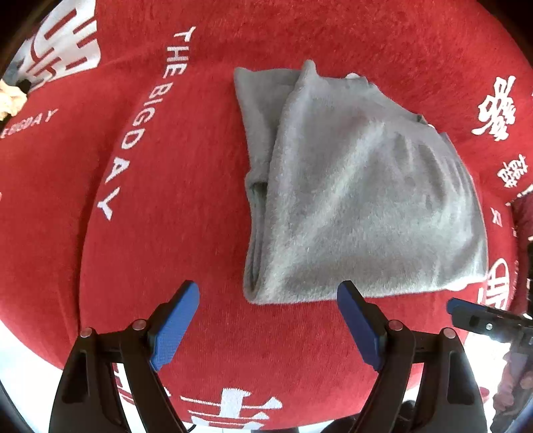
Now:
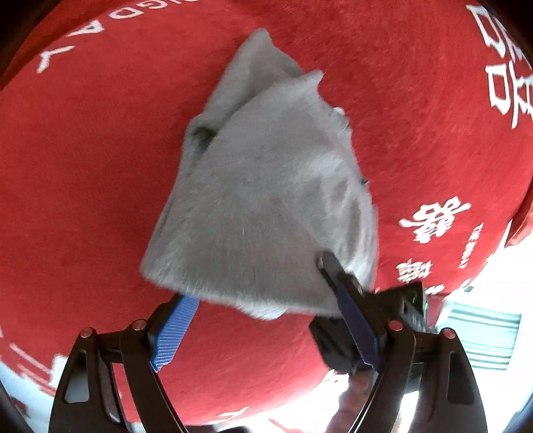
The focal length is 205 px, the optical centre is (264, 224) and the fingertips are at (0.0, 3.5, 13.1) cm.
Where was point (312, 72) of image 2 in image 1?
[304, 64]
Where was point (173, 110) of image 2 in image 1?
[227, 183]
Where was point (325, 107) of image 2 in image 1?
[337, 84]
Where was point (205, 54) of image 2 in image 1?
[217, 124]
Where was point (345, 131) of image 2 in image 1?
[370, 88]
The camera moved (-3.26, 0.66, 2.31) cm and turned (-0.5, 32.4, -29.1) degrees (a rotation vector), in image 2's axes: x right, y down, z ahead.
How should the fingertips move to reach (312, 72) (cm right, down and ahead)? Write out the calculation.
In image 1: (304, 64)
Lens distortion: too large to triangulate
Depth ≈ 21.6 cm
Right of the camera ≈ 6.5 cm
Down from the camera ≈ -20.8 cm
Offset = (right, down, depth) - fingertips = (6.5, -20.8, 21.6) - (0.0, 3.5, 13.1) = (6.5, -24.3, 8.5) cm
Would the fingertips close on that exact spot? no
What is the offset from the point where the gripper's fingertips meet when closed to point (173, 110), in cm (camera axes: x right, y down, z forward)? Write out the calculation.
In image 1: (227, 183)
Lens distortion: too large to triangulate
Depth ≈ 11.4 cm
Right of the camera ≈ -6.3 cm
Down from the camera ≈ -7.9 cm
Offset = (right, down, depth) - fingertips = (-6.3, -7.9, 11.4) - (0.0, 3.5, 13.1) = (-6.3, -11.4, -1.7) cm
Would the fingertips close on that exact spot? no
